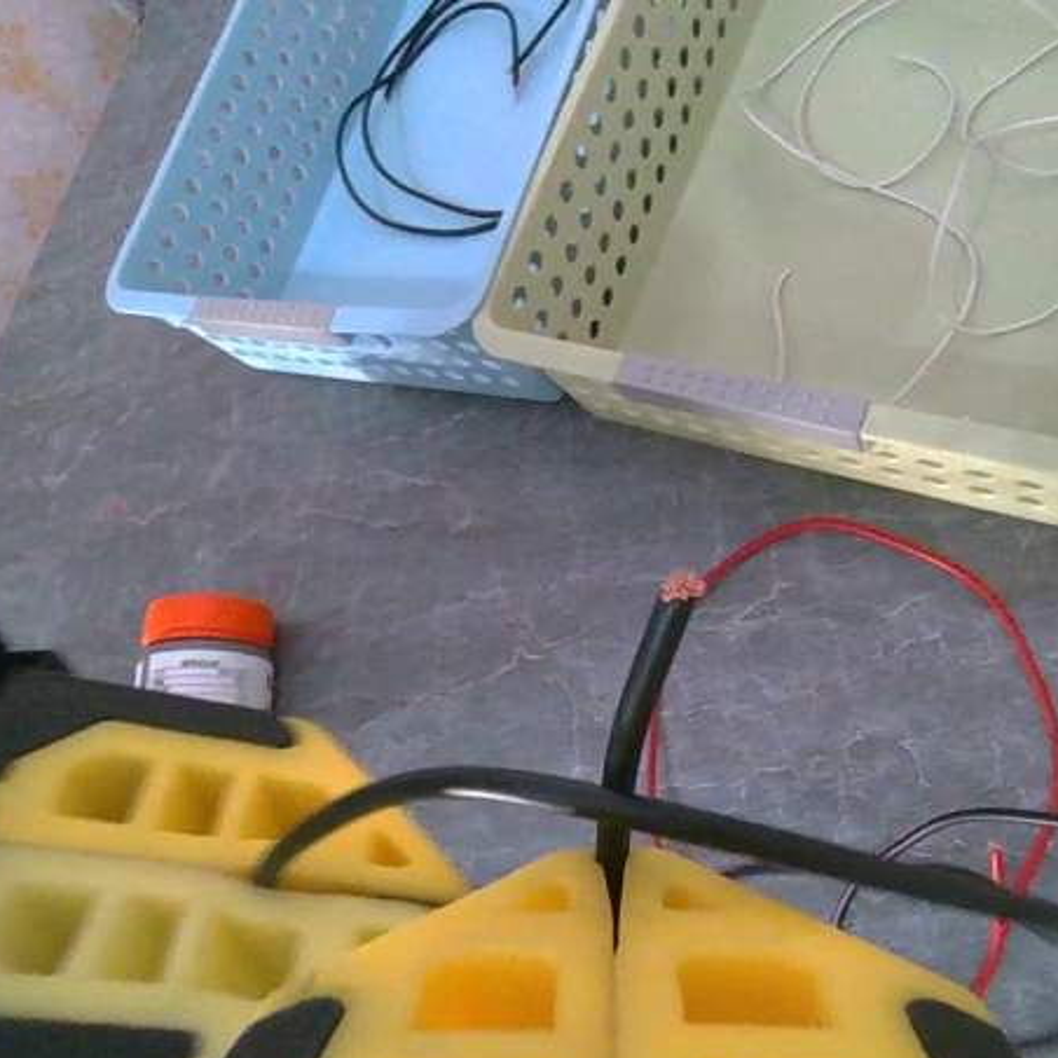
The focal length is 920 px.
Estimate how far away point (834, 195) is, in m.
0.368
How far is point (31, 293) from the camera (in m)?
0.585
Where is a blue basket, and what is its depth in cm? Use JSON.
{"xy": [251, 251], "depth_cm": 46.1}
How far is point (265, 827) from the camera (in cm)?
12.6
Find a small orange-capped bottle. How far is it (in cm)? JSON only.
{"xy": [209, 642], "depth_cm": 37.1}
